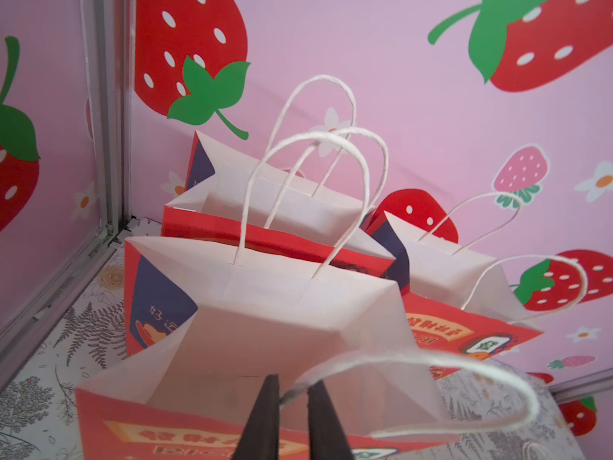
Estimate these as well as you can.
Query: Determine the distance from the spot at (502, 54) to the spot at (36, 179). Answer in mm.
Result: About 537 mm, straight-line.
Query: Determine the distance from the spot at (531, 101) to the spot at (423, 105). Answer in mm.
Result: About 124 mm, straight-line.
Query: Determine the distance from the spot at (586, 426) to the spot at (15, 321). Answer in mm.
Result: About 1221 mm, straight-line.
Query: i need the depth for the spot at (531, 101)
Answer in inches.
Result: Roughly 12.5 in from the viewpoint.
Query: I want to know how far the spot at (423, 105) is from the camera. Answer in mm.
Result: It's about 324 mm away.
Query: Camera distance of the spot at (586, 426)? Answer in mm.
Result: Around 672 mm.
